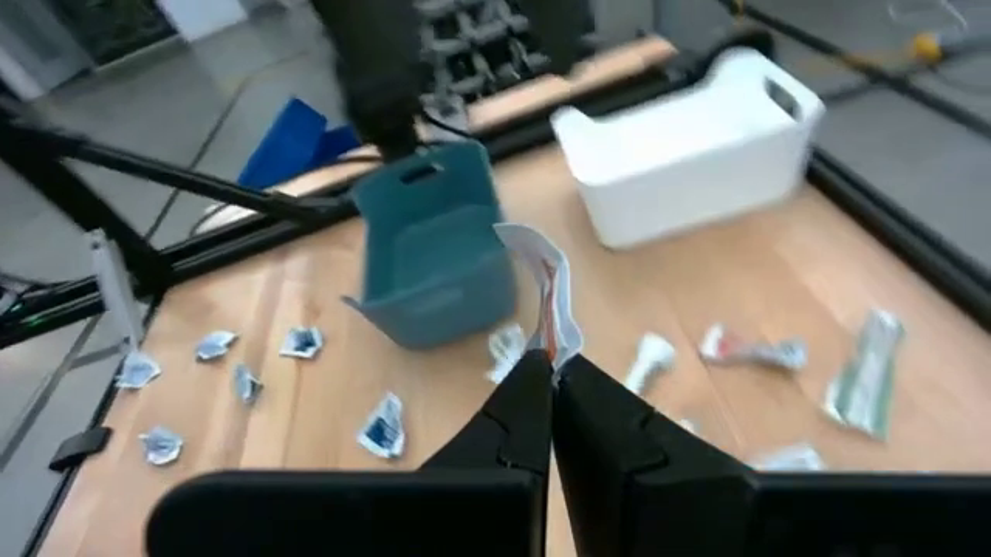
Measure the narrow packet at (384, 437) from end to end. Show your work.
True size ≈ 4.1 cm
Endpoints: (374, 454), (402, 407)
Size in the image = √((402 - 374)² + (454 - 407)²) = 55 px
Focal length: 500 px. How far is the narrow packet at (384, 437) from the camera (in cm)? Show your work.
Distance = focal length · true size / size in the image = 500 · 4.1 / 55 = 37.3 cm
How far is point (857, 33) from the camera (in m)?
2.373
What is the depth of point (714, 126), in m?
0.506
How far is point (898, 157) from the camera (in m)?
1.720
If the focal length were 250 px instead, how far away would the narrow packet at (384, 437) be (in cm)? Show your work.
Distance = focal length · true size / size in the image = 250 · 4.1 / 55 = 18.6 cm
